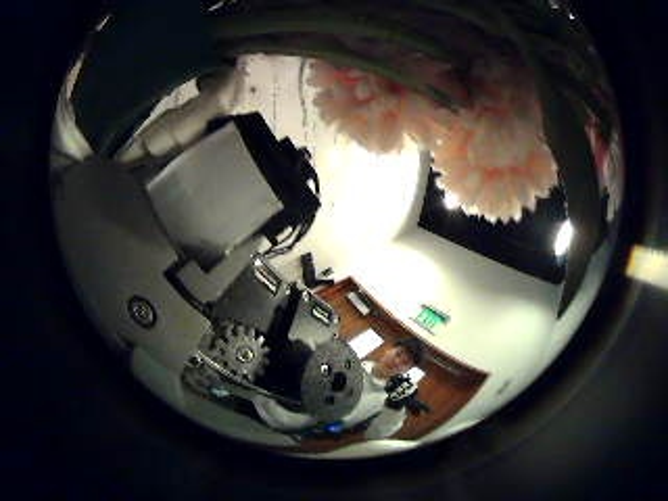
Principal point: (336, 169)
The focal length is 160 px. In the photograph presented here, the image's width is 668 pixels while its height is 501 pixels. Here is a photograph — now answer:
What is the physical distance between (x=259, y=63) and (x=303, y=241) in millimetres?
1370

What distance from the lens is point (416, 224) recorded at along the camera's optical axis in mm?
2283

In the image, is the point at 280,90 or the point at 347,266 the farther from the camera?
the point at 347,266

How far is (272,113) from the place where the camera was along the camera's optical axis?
0.96 metres

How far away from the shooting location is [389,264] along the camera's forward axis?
159.9cm

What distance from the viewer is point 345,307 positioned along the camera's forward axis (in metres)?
1.18

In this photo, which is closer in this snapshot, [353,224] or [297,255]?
[297,255]

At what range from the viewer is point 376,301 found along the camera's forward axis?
1098 mm

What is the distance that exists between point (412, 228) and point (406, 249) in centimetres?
53.9

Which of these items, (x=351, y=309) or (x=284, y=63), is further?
(x=351, y=309)

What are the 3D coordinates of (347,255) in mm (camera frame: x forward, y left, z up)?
(1556, -121, -921)

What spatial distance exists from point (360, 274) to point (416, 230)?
3.738 feet

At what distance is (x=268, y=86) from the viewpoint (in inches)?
35.88

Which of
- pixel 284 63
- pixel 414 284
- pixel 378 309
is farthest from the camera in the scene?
pixel 414 284

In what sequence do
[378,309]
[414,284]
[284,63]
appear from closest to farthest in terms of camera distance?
[284,63], [378,309], [414,284]

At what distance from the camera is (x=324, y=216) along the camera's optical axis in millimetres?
1308

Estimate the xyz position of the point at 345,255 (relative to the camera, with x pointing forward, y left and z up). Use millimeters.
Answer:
(1535, -97, -908)

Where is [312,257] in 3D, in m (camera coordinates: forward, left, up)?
(1.265, 0.211, -0.774)

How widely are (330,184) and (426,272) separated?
1.49 m

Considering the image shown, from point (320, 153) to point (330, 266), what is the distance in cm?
114.2

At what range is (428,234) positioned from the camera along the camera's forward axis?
1.99 m

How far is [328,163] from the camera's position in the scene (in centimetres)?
124.3

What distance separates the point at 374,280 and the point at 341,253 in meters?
0.47
